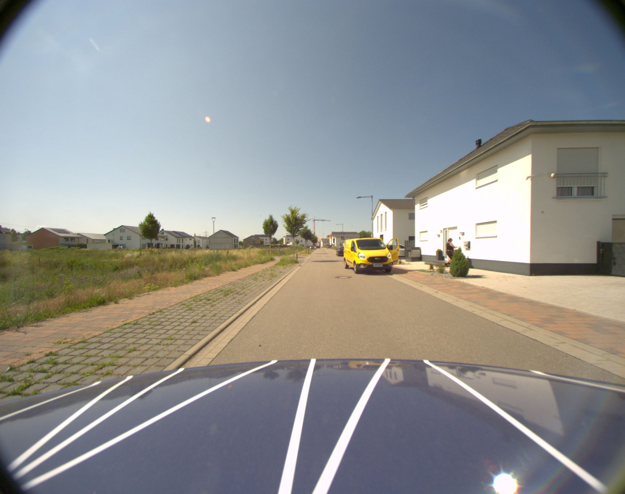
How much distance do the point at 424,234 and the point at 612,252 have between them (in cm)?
998

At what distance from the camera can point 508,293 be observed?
269 inches

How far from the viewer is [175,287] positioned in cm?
825

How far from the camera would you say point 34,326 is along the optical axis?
170 inches

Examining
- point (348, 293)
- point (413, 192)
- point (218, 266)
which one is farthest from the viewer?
point (413, 192)

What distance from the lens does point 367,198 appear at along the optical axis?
72.2 ft

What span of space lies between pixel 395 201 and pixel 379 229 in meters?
4.44

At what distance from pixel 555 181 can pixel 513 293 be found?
5616 millimetres

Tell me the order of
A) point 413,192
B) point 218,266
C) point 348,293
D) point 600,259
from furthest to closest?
point 413,192 → point 218,266 → point 600,259 → point 348,293

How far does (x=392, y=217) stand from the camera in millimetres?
24869

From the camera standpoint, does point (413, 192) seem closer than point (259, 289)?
No

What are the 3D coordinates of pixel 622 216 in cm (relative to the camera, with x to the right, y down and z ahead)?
(1210, -130, 861)

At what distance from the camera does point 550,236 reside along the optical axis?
869cm

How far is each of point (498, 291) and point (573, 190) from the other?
600 cm

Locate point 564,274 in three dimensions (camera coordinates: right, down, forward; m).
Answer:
(9.96, 0.99, 8.70)

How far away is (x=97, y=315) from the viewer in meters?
5.16

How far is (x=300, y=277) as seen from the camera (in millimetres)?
12168

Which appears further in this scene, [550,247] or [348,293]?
[550,247]

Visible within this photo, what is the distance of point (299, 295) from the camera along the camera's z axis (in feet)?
25.2

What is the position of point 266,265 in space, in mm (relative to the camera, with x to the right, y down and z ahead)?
(-4026, 1378, 18816)

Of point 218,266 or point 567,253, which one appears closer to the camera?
point 567,253

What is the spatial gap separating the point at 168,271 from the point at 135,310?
6843mm

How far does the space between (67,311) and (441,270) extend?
1358 centimetres
